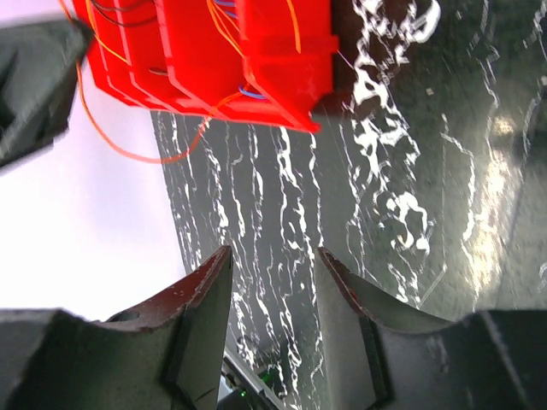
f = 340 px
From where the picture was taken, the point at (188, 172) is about 0.541 metres away.
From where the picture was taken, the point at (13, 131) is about 0.179 metres away.
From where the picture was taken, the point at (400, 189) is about 0.228 metres away.
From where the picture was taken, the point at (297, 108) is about 0.222 metres away.
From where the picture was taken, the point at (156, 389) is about 0.061 metres away.
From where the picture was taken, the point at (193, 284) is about 0.099 metres away.
